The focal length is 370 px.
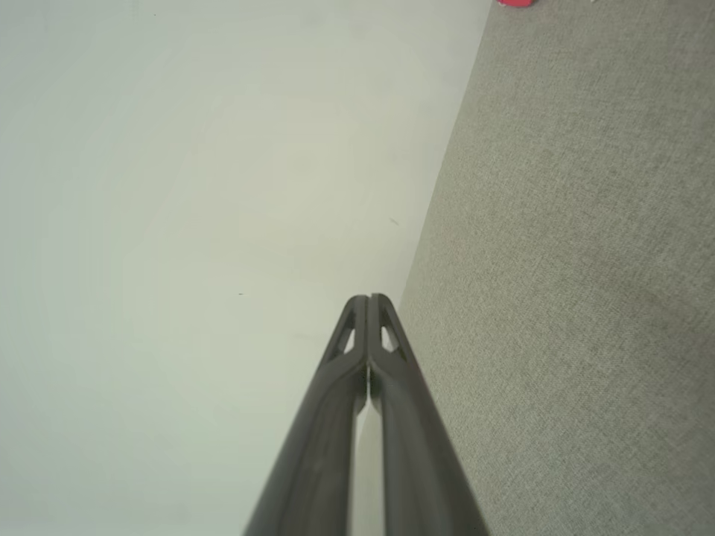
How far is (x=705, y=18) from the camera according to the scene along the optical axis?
0.457 feet

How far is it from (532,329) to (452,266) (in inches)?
5.42

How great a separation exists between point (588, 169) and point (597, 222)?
0.033m

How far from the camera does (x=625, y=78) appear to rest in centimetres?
17.3

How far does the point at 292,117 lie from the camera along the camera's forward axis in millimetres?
492

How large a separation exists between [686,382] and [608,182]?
0.099m

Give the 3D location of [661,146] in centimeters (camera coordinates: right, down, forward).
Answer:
(12.9, -5.2, 14.9)

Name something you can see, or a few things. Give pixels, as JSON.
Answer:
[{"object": "garment", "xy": [516, 3]}]

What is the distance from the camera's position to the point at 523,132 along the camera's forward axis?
0.844ft

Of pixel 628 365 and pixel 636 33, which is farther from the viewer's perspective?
pixel 636 33

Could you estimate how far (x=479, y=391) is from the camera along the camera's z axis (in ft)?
0.803

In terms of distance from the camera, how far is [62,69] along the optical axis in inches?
17.60

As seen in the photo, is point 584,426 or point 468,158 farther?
point 468,158

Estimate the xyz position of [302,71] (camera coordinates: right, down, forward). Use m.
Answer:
(-0.068, -0.243, 0.477)

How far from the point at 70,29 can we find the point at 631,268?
586 millimetres

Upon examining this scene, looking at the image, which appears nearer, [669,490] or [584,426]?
[669,490]

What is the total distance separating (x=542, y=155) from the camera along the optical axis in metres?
0.229

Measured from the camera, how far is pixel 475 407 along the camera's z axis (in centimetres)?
24.4
